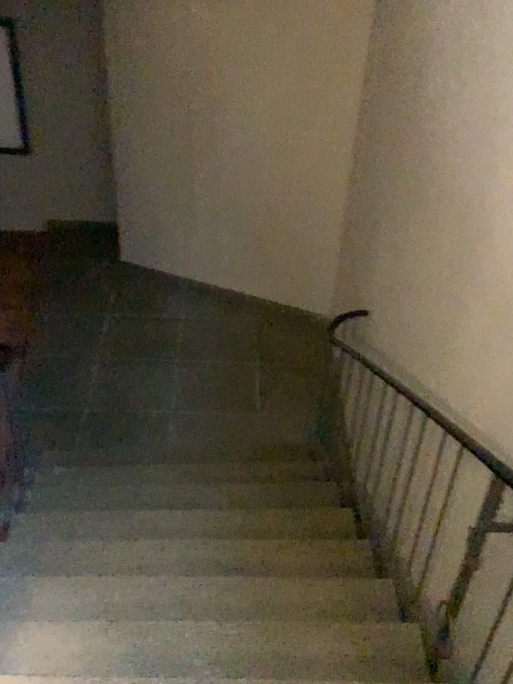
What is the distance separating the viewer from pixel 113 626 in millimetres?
2724

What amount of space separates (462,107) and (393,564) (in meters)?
1.85

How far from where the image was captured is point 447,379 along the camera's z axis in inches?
114

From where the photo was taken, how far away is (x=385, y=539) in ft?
11.7

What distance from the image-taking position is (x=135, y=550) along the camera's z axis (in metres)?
3.32

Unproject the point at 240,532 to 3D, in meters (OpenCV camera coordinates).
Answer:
(-0.07, 0.86, 3.53)

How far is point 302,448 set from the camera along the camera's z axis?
5.02 m

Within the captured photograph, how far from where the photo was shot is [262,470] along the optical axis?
4.52m

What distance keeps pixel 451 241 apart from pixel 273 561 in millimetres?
1485

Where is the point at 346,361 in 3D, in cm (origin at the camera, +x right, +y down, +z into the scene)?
(52, 11, 454)

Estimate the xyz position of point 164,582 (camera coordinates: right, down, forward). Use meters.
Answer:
(-0.36, 0.94, 3.04)

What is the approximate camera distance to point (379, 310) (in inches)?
158

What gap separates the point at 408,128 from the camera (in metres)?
3.57

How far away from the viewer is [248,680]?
2.46 meters

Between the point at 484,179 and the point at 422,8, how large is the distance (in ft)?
4.16
